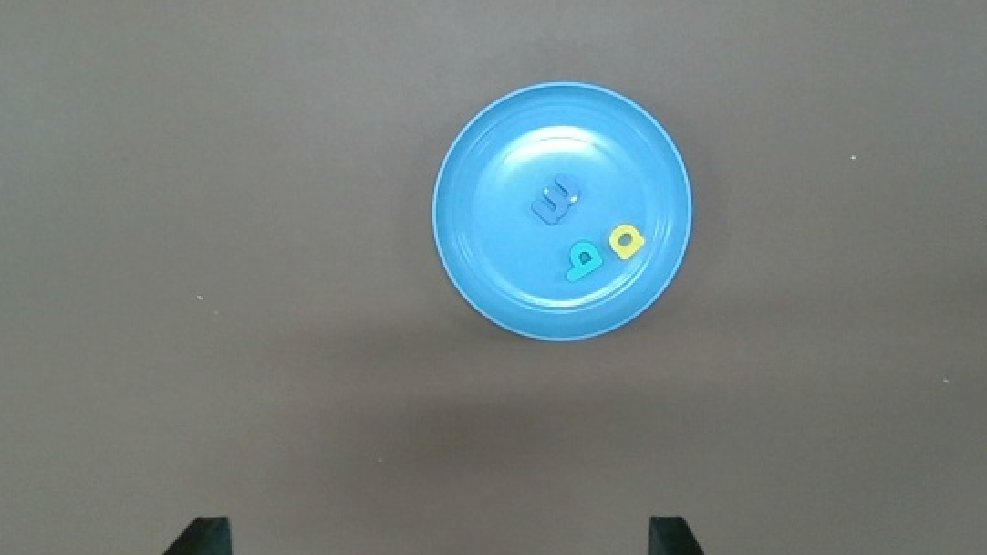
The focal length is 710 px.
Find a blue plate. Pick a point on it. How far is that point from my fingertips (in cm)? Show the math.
Where the fingertips would meet: pixel (443, 532), depth: about 16.4 cm
Blue plate: pixel (561, 194), depth: about 55.3 cm
Forward = object depth - fingertip depth = 55.3 - 16.4 = 38.9 cm
Right of the fingertips: about 6.8 cm
Down from the fingertips: about -11.7 cm
Distance = sqrt(forward^2 + right^2 + down^2) = sqrt(38.9^2 + 6.8^2 + (-11.7)^2) = 41.2 cm
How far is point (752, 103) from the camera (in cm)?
55.0
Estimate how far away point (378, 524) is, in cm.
60.7
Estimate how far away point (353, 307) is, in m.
0.580
